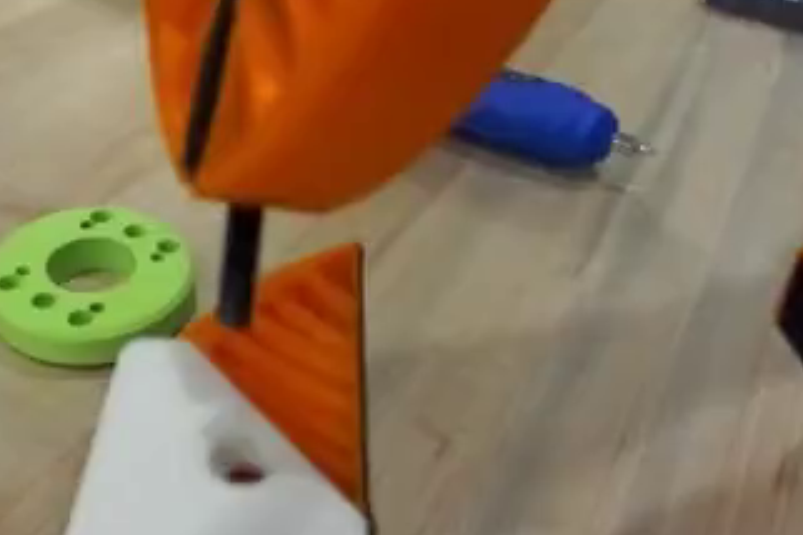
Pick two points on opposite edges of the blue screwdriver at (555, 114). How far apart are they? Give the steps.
Actual size ≈ 4.8 cm
Opposite edges: (538, 167), (565, 86)
Size in pixels = √((565 - 538)² + (167 - 86)²) = 85 px
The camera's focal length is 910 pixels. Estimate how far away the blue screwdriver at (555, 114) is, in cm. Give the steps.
Depth = focal length × actual size / size in pixels = 910 × 4.8 / 85 = 51.4 cm
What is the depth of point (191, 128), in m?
0.108
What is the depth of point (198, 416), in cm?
16.3
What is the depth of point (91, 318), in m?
0.372
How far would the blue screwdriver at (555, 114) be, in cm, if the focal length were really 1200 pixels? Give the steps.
Depth = focal length × actual size / size in pixels = 1200 × 4.8 / 85 = 67.8 cm
